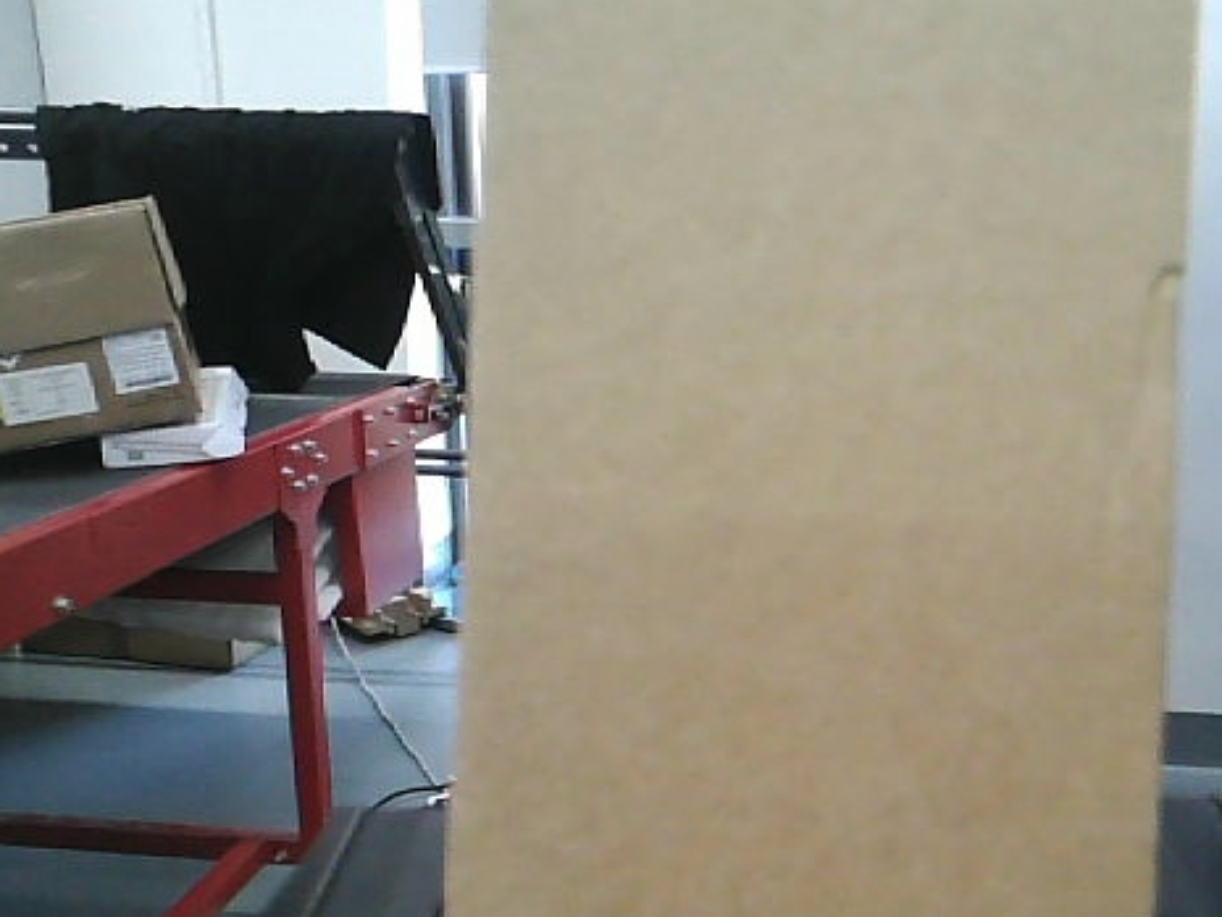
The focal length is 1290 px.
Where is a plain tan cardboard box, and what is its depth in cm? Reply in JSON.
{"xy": [813, 579], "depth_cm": 7.8}
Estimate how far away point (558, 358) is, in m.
0.079
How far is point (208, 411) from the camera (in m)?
1.641
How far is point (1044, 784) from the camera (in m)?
0.079
